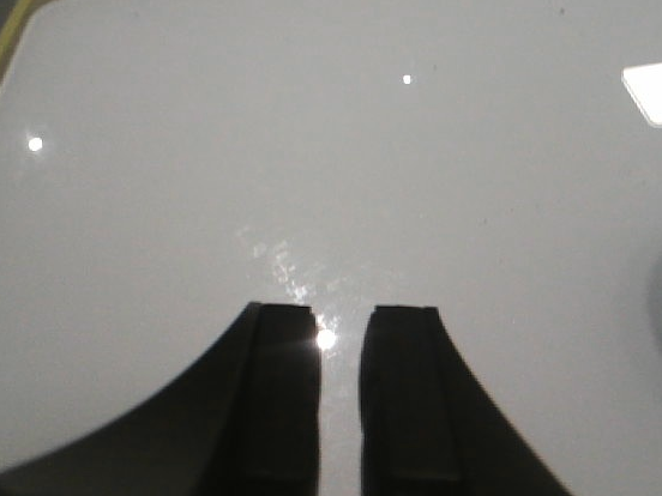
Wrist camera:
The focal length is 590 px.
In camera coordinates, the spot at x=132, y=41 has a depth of 68.9cm.
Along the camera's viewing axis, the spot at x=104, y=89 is 63.6cm out.
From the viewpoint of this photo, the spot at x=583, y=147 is 50.4cm away.
